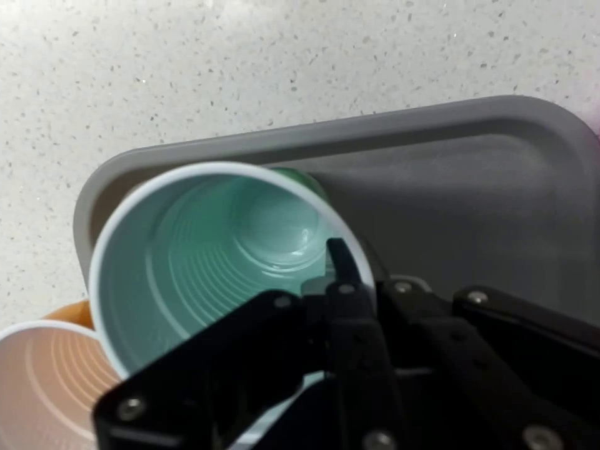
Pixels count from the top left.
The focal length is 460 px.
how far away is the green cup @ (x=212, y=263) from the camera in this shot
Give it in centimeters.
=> About 22.3 cm
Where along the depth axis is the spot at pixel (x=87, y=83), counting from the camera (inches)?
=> About 10.5 in
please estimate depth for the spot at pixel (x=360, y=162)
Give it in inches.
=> About 10.5 in
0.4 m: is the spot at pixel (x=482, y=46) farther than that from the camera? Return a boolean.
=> False
